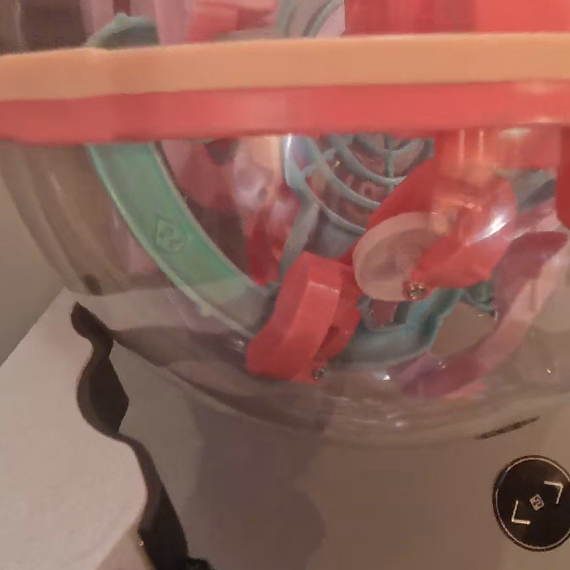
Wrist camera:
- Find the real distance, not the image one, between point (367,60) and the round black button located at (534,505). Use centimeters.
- 19.6 cm.
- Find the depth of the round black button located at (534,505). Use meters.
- 0.189 m.
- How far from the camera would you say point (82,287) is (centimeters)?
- 9.4 cm.
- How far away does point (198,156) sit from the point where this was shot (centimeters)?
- 7.1 cm.
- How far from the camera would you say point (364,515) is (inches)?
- 7.5 in.
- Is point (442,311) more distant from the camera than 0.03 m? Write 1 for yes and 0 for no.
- 1
